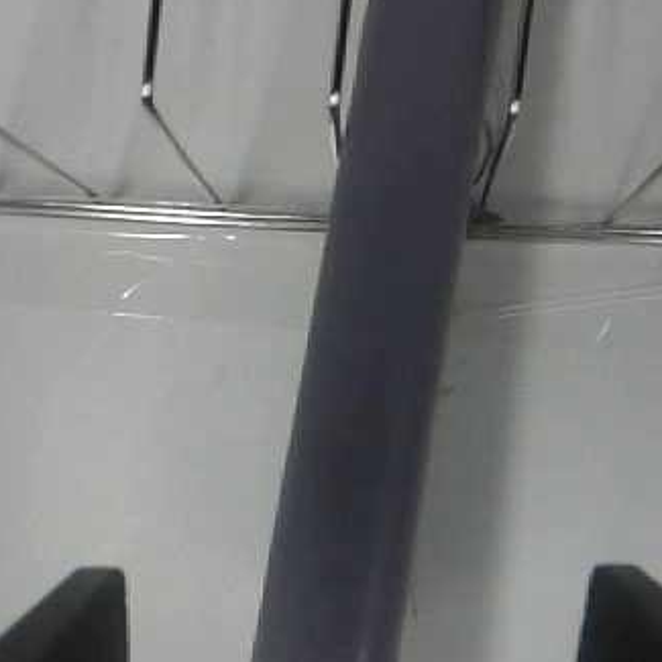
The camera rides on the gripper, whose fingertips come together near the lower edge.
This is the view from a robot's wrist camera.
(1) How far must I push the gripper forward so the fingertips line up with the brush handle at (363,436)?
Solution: Roughly 87 millimeters
